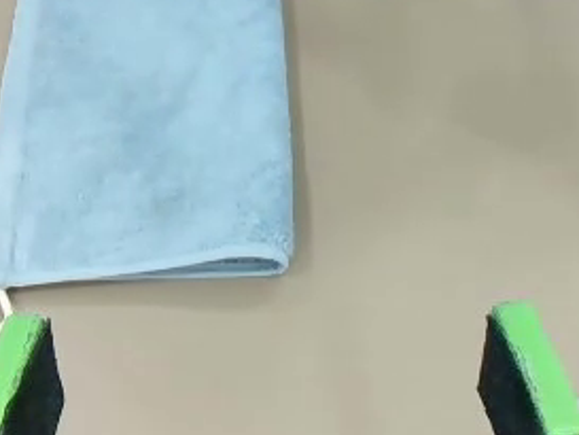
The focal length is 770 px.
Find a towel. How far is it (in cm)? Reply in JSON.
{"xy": [141, 134], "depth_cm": 44.5}
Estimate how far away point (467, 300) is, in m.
0.38
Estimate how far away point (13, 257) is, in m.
0.40
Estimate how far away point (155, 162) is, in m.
0.43
